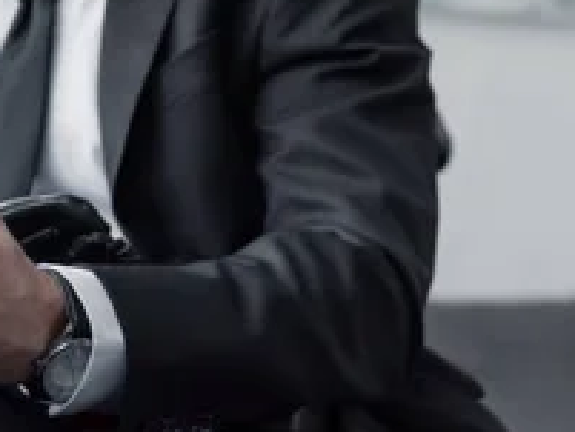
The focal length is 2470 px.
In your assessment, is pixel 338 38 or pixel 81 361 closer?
pixel 81 361

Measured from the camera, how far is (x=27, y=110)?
173 cm

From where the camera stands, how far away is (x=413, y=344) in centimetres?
162

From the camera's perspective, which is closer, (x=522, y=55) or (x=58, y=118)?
(x=58, y=118)

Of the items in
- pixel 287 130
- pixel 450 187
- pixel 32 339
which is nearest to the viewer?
pixel 32 339

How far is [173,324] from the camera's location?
4.75ft

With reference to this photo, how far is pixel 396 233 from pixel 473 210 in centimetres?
242

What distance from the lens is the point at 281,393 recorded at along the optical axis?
1495 millimetres

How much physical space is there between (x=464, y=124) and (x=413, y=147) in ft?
7.60

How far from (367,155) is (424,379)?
0.15m

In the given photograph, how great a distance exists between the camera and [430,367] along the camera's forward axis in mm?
1673

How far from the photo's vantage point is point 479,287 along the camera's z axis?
4061 mm

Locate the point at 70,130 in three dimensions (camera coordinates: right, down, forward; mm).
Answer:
(-153, -60, 1741)

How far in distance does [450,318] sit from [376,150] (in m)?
2.10

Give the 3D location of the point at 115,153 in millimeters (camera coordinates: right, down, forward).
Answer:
(-115, -42, 1657)

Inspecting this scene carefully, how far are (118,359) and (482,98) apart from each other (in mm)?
2623

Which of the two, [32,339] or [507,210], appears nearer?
[32,339]

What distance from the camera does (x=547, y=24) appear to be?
409cm

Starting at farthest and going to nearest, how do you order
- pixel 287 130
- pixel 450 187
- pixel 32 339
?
pixel 450 187 > pixel 287 130 > pixel 32 339

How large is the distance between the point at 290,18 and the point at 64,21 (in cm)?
18

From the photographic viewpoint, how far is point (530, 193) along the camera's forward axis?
409 cm

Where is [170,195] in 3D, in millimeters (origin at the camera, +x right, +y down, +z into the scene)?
(-79, -13, 1656)

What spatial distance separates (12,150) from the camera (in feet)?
5.66
